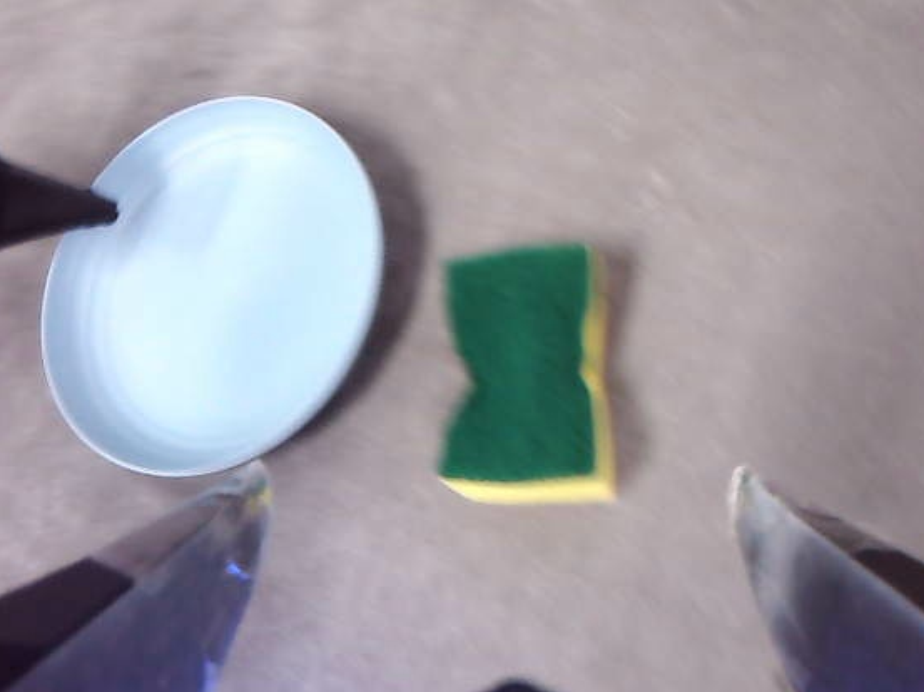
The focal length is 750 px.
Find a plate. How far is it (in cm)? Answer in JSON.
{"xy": [208, 320], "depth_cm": 40.6}
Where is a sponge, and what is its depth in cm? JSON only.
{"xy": [530, 428], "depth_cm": 29.2}
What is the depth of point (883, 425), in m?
0.281
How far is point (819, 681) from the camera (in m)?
0.087
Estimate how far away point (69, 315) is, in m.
0.427
